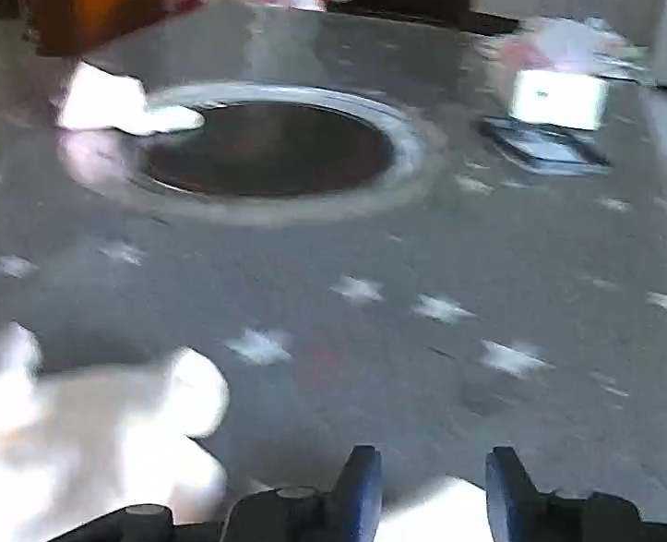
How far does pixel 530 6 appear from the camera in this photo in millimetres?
4066

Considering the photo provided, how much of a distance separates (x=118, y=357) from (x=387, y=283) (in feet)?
0.512

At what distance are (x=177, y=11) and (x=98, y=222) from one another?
11.249 ft

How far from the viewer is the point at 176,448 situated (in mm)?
264

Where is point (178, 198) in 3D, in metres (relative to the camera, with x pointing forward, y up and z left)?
(0.469, 0.050, 0.109)

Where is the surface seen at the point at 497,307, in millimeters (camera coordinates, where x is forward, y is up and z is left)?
(373, -20, -91)

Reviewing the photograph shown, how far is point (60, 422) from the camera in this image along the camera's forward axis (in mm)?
269

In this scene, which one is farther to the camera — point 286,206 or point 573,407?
point 286,206

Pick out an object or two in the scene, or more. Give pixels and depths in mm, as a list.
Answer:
- small pink-white cloth (109, 102): 565 mm
- dark round inset (266, 148): 562 mm
- tissue box (561, 97): 636 mm

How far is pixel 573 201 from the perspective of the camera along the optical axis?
1.646 ft

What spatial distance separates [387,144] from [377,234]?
17.0cm

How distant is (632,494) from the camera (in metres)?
0.255

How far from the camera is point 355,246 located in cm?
42.3

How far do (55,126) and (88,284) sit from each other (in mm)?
277

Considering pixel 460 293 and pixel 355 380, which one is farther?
pixel 460 293

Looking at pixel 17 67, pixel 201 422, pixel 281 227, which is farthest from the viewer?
pixel 17 67

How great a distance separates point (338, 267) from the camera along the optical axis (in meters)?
0.399

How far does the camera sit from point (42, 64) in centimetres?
321.9
